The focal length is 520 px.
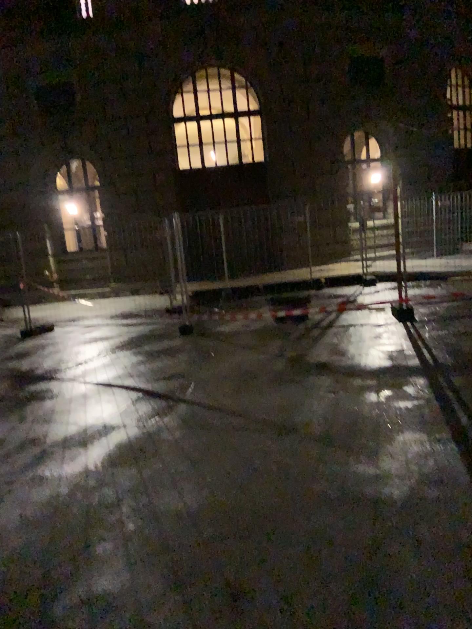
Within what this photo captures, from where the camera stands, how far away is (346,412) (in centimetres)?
427

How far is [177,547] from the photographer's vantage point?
8.23 ft

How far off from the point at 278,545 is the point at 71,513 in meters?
1.25

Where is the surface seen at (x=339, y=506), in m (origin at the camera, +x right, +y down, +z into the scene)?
(0.55, 1.05, 2.77)

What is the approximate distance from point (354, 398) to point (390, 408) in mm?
403

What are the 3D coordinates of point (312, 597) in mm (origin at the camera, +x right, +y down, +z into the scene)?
(306, 1147, 2076)

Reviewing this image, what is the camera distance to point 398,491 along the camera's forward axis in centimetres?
286

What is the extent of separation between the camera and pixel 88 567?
2418 millimetres

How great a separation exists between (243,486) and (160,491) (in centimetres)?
50

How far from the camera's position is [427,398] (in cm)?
444

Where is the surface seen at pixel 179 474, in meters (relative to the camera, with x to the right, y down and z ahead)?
(-0.35, 1.07, 3.35)

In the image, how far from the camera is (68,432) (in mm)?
4336

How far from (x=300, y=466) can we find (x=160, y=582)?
1.31m

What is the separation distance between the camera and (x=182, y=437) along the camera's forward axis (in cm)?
399

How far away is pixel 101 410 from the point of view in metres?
4.83

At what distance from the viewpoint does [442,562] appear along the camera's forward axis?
2227 millimetres
